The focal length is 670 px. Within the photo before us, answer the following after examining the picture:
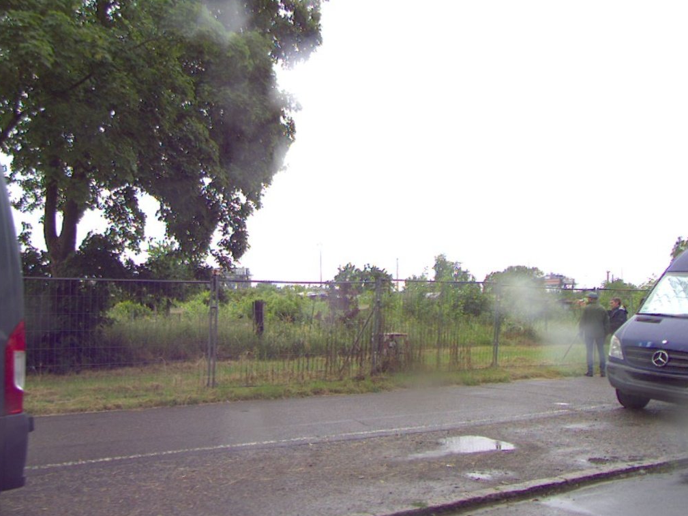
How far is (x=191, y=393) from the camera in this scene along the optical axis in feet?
33.1

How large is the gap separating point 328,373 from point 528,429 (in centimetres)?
442

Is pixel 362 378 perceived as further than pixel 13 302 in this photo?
Yes

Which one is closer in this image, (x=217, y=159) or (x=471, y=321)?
(x=217, y=159)

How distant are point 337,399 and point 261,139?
6692 millimetres

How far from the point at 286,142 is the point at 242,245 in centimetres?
428

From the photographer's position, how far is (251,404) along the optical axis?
32.5ft

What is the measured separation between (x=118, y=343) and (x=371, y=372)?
26.9 feet

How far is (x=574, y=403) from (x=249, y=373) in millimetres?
5536

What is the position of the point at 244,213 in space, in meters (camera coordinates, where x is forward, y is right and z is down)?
(17.81, -2.71, -1.16)

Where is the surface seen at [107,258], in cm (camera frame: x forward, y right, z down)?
(1611, -592, 0)

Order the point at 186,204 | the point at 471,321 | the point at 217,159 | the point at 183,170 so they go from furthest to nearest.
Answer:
the point at 471,321 > the point at 186,204 > the point at 217,159 > the point at 183,170

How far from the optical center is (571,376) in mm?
15101

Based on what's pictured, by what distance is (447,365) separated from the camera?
1457 centimetres

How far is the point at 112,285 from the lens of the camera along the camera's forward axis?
17.5 meters

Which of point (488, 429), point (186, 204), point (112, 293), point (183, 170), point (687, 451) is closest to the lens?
point (687, 451)

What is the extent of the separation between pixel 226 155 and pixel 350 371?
5.19 metres

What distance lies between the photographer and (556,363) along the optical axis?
16.4 meters

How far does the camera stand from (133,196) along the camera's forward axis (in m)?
14.5

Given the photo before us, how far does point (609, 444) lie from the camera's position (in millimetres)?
8274

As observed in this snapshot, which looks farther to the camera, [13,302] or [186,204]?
[186,204]

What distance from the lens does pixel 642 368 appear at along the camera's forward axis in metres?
10.0

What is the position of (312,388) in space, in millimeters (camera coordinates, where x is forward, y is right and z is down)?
(11444, -569, 2134)
